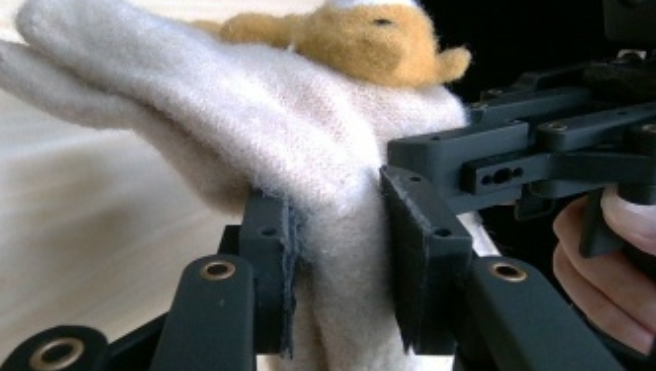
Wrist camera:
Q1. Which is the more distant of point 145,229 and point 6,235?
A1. Point 145,229

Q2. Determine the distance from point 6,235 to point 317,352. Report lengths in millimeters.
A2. 168mm

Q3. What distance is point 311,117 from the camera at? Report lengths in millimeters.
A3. 97mm

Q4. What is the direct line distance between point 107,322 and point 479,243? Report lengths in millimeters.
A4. 415mm

